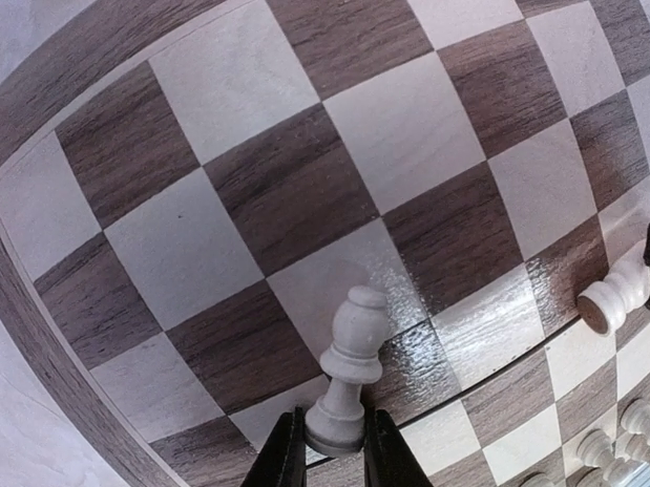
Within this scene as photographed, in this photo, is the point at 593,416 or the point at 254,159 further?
the point at 593,416

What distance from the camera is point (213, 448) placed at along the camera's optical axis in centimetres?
9.6

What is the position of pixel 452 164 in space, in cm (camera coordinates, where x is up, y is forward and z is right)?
(1.9, 8.4, 3.0)

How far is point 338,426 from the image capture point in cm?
8.1

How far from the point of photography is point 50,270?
3.20 inches

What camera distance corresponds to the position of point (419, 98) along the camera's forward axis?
0.263 ft

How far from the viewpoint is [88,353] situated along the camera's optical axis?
87 mm

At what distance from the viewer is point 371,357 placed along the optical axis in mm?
81

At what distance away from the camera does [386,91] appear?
0.079m

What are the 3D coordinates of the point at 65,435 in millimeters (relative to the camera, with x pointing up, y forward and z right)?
(-85, 121, -115)

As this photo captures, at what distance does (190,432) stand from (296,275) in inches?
2.31

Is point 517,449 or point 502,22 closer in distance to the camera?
point 502,22

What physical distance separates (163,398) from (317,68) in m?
0.094

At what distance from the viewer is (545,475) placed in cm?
11.3

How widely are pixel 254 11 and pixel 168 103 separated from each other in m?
0.029

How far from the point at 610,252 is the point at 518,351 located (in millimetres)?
44

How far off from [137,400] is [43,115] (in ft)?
0.270

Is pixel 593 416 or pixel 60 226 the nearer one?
pixel 60 226

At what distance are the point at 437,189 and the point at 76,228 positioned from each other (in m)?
0.091

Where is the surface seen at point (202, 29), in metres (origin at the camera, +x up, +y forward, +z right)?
(0.049, 0.073, -0.028)

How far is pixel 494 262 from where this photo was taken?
0.090 m
